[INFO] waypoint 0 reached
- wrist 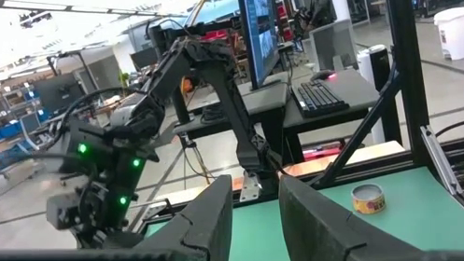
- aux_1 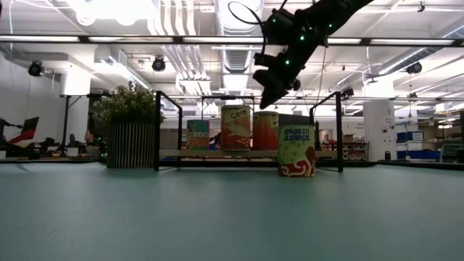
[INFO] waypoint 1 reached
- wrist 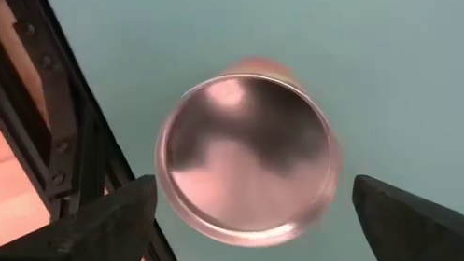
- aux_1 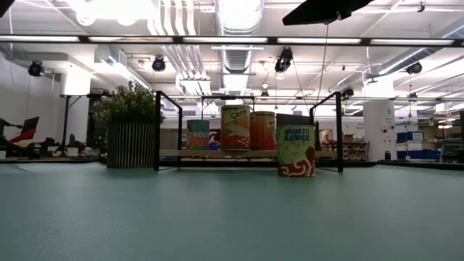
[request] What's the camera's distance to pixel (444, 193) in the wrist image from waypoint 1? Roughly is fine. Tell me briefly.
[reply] Pixel (444, 193) in the wrist image from waypoint 1 sits about 20 cm away.
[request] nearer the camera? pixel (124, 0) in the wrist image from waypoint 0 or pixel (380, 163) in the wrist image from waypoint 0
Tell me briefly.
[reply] That's pixel (380, 163) in the wrist image from waypoint 0.
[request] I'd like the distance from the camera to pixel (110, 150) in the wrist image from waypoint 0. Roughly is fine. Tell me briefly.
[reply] 43 cm or so.
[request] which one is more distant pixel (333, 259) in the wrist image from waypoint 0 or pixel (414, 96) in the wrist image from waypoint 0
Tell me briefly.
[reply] It's pixel (414, 96) in the wrist image from waypoint 0.
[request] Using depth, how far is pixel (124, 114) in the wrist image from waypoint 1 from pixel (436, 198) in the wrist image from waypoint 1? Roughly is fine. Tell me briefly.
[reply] I'd say 22 cm.
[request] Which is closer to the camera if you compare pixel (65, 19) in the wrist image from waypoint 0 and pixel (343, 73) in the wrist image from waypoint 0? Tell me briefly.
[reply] Should be pixel (343, 73) in the wrist image from waypoint 0.
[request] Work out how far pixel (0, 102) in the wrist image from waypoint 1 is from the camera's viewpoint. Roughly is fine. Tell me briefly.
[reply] It's roughly 19 cm from the lens.
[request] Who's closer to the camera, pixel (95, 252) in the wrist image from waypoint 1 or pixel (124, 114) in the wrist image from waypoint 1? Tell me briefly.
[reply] pixel (95, 252) in the wrist image from waypoint 1
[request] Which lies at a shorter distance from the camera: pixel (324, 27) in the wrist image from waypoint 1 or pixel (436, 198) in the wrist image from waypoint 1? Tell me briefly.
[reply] The nearer one is pixel (324, 27) in the wrist image from waypoint 1.
